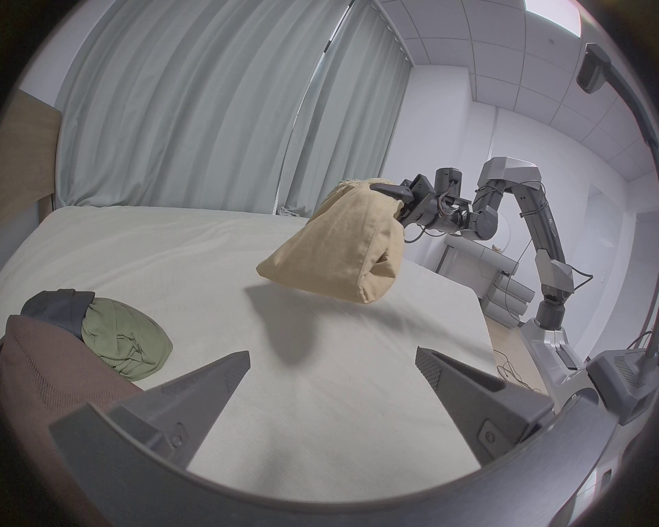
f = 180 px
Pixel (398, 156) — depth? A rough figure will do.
193 cm.

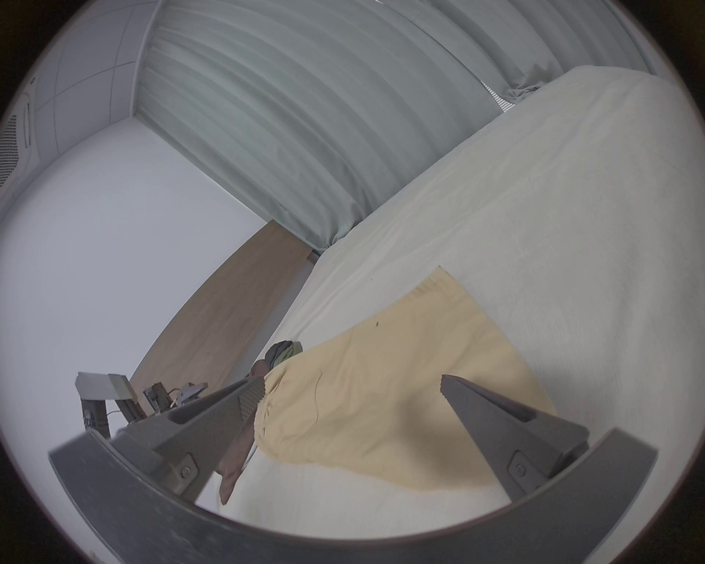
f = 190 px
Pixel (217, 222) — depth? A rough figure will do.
112 cm.

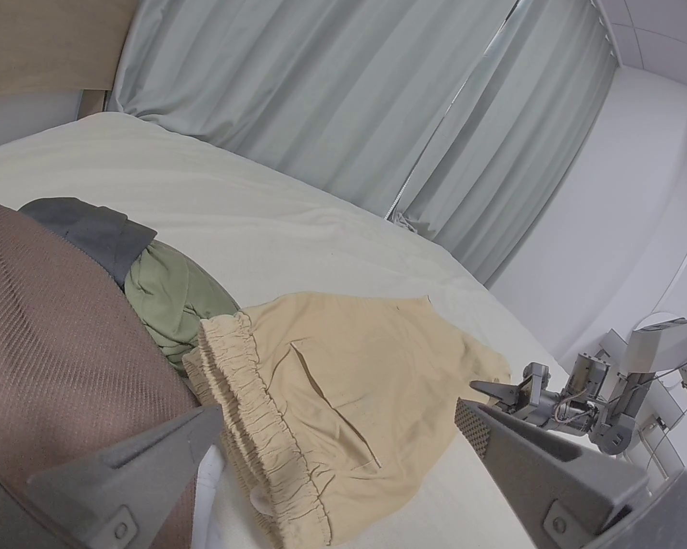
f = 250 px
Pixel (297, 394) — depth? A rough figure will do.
17 cm.

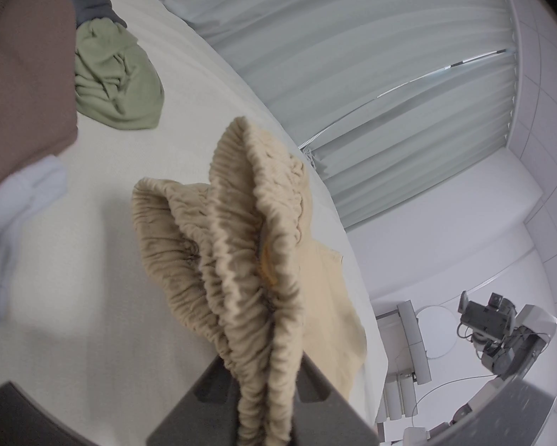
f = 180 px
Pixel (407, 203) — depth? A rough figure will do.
195 cm.

